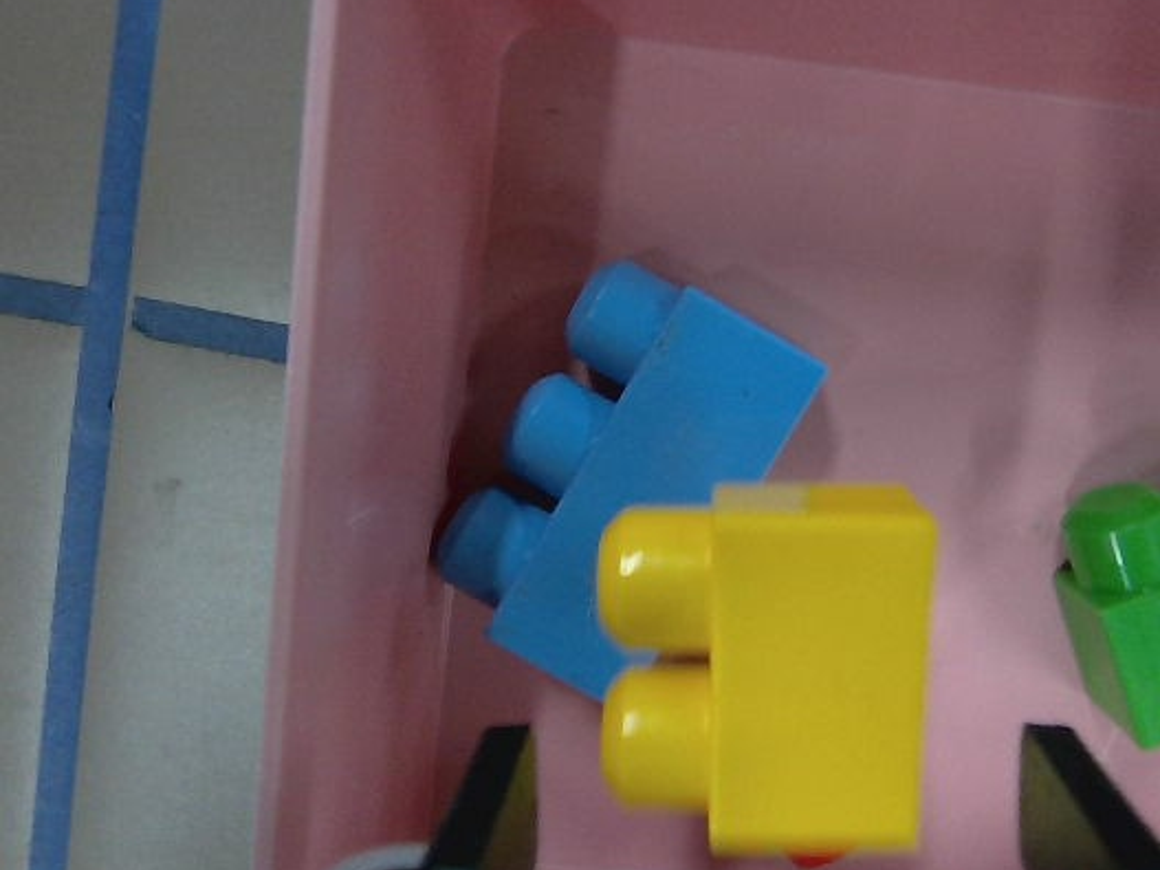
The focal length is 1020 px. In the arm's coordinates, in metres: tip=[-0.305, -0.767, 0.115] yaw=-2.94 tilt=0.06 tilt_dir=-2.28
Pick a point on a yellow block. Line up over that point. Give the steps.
Yellow block: pixel (780, 595)
Spot straight below the gripper: (782, 733)
Gap right in the picture ≈ 0.000 m
Gap up in the picture ≈ 0.022 m
Picture right, in the arm's axes = (cos(yaw), sin(yaw)) = (cos(-2.94), sin(-2.94)) = (-0.980, -0.200)
Picture up, in the arm's axes = (-sin(yaw), cos(yaw)) = (0.200, -0.980)
Move = gap right × picture right + gap up × picture up = 0.000 × (-0.980, -0.200) + 0.022 × (0.200, -0.980) = (0.004, -0.022) m
Goal = tip + move = (-0.305, -0.767) + (0.004, -0.022) = (-0.301, -0.789) m
Distance to move = √(0.004² + (-0.022)²) = 0.022 m
Lined up to begin with (within 0.02 m)? 0.022 ≥ 0.02, so no
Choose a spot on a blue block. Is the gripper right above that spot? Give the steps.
Blue block: pixel (716, 397)
Spot straight below the gripper: (782, 733)
Gap right in the picture ≈ -0.006 m
Gap up in the picture ≈ 0.050 m
Picture right, in the arm's axes = (cos(yaw), sin(yaw)) = (cos(-2.94), sin(-2.94)) = (-0.980, -0.200)
Picture up, in the arm's axes = (-sin(yaw), cos(yaw)) = (0.200, -0.980)
Move = gap right × picture right + gap up × picture up = -0.006 × (-0.980, -0.200) + 0.050 × (0.200, -0.980) = (0.016, -0.048) m
Goal = tip + move = (-0.305, -0.767) + (0.016, -0.048) = (-0.289, -0.815) m
Distance to move = √(0.016² + (-0.048)²) = 0.051 m
Lined up (within 0.02 m)? 0.051 ≥ 0.02, so no
